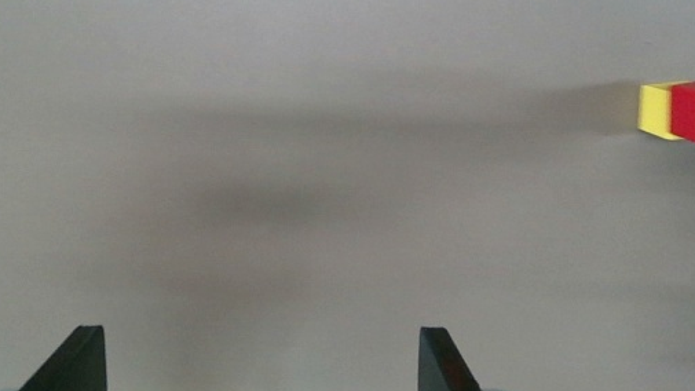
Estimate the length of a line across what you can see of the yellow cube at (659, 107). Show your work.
Physical span ~ 5.5 cm
Endpoints: (659, 136), (660, 83)
Apparent span = sqrt((660 - 659)**2 + (136 - 83)**2) = 53 px
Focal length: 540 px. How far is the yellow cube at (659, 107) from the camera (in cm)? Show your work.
Distance = focal length * physical span / apparent span = 540 * 5.5 / 53 = 56.0 cm
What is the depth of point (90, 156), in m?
0.580
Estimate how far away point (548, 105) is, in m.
0.567
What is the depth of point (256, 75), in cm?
55.7
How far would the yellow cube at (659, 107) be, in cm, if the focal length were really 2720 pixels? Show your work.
Distance = focal length * physical span / apparent span = 2720 * 5.5 / 53 = 282.3 cm
